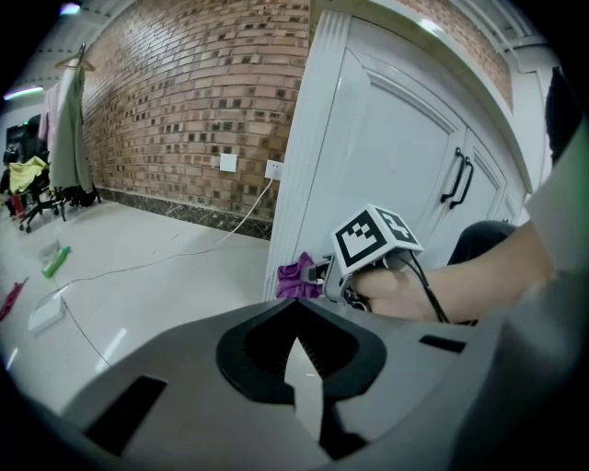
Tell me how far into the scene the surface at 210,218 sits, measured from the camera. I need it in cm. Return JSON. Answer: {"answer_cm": 76.5}
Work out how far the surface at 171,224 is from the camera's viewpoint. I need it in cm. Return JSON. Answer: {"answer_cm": 72.7}
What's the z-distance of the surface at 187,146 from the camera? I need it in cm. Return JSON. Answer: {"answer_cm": 58.7}
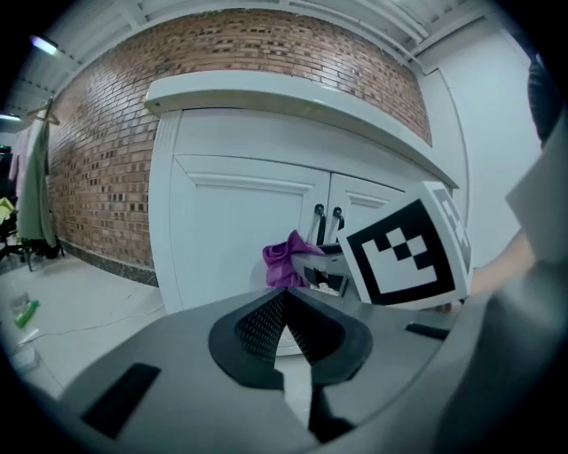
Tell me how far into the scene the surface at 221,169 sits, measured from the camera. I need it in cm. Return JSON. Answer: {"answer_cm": 20.2}
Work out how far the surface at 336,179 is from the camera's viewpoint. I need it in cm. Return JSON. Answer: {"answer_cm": 23.8}
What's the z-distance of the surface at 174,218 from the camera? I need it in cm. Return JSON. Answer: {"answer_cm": 20.0}
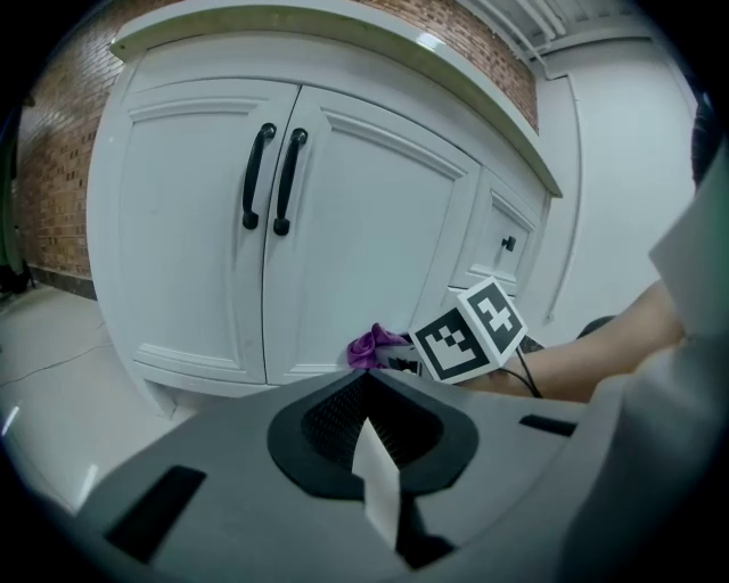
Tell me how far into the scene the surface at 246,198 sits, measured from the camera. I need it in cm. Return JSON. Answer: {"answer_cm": 14.2}
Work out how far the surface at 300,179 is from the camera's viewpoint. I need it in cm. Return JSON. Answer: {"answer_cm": 16.8}
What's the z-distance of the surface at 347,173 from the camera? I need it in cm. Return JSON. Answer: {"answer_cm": 18.3}
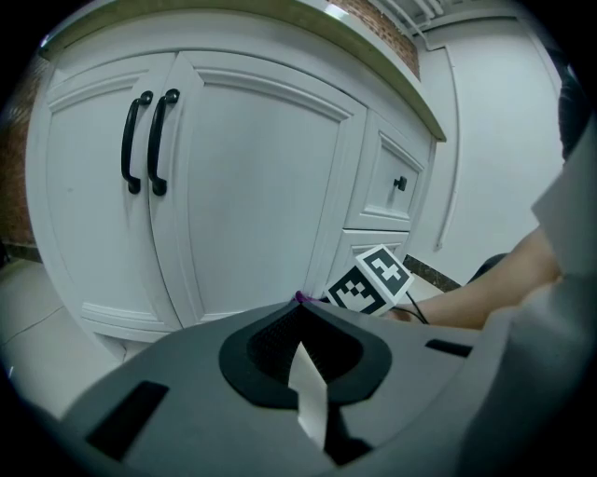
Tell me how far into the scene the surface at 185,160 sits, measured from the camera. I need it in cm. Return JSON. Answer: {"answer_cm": 12.2}
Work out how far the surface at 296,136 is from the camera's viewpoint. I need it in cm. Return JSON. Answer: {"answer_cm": 16.3}
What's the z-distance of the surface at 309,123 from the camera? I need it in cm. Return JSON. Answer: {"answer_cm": 16.1}
